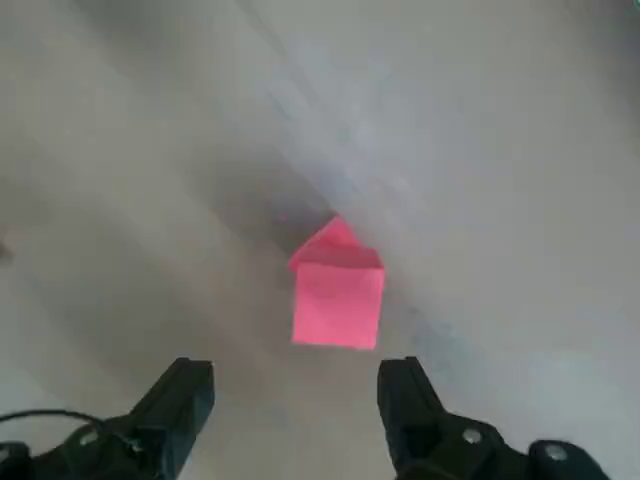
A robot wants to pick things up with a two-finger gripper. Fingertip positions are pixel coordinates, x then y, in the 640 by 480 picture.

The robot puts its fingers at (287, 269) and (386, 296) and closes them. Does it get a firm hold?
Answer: Yes

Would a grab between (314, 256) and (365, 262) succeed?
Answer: No

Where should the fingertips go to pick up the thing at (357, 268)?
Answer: [[284, 278], [390, 289]]

